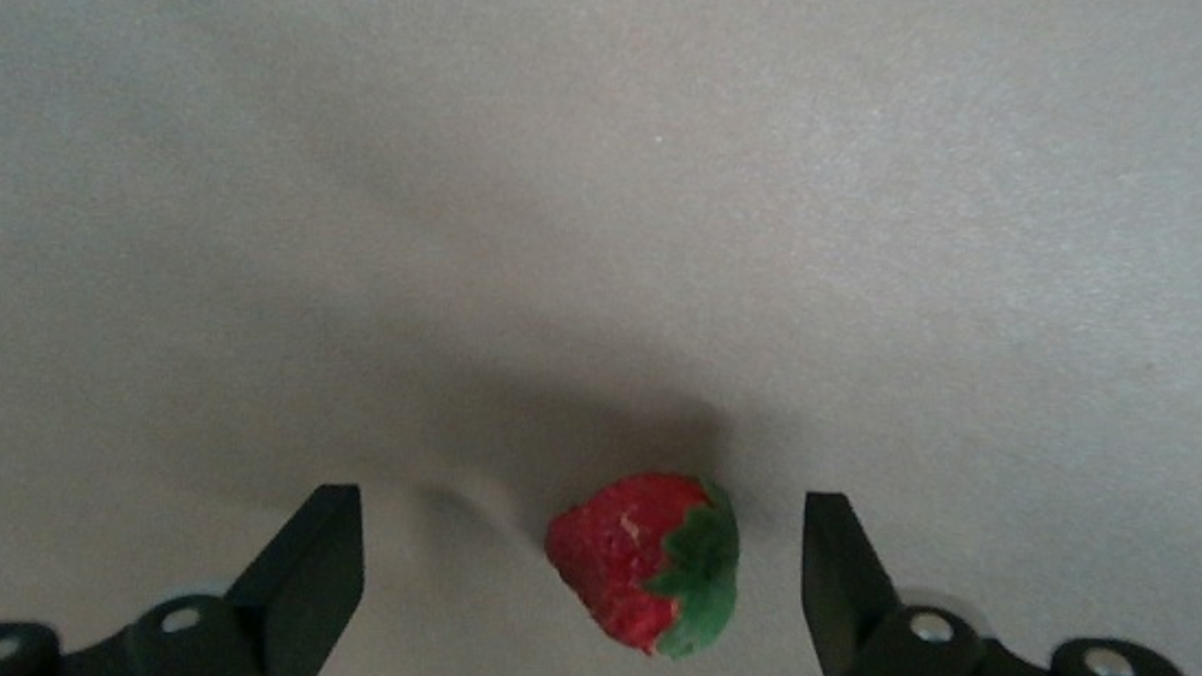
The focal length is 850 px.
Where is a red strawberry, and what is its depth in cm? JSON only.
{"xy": [645, 551], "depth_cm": 14.2}
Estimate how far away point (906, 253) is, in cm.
16.3
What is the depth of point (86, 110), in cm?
15.4
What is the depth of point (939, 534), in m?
0.171
